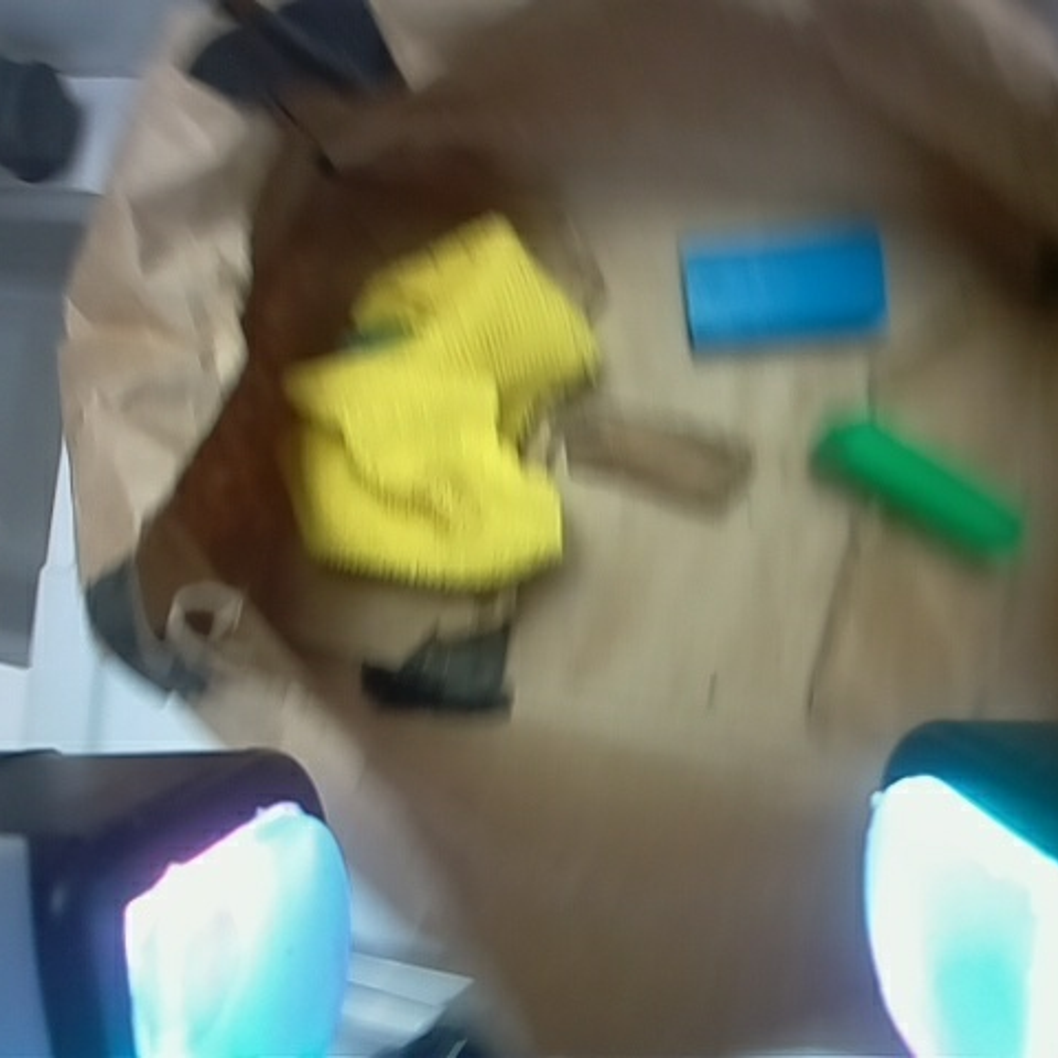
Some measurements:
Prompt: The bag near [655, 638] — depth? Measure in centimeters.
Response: About 23.7 cm.

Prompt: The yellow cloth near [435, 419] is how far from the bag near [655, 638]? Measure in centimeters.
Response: About 10.2 cm.

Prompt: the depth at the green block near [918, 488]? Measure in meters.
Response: About 0.203 m.

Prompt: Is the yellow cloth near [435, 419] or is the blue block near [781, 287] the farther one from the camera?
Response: The blue block.

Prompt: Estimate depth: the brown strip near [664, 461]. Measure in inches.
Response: About 9.0 in.

